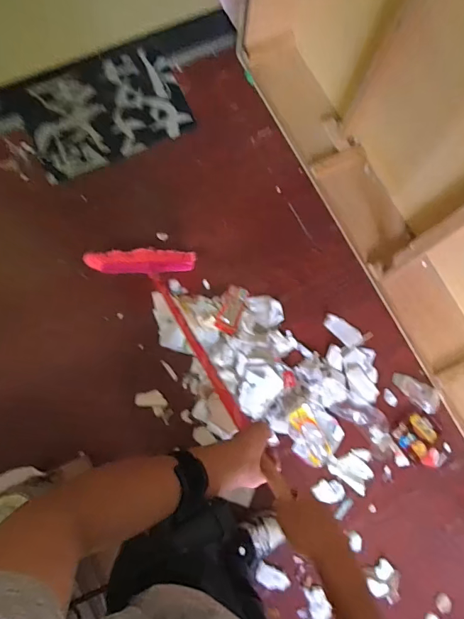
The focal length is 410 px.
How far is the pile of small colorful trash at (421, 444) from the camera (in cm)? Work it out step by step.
Endpoints: (404, 419), (438, 468)
Real span ≈ 19.0 cm
Apparent span = √((438 - 404)² + (468 - 419)²) = 60 px
Depth = focal length × real span / apparent span = 410 × 19.0 / 60 = 129.8 cm
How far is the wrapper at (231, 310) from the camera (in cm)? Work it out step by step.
Endpoints: (237, 286), (225, 333)
Real span ≈ 16.3 cm
Apparent span = √((237 - 225)² + (333 - 286)²) = 49 px
Depth = focal length × real span / apparent span = 410 × 16.3 / 49 = 136.4 cm
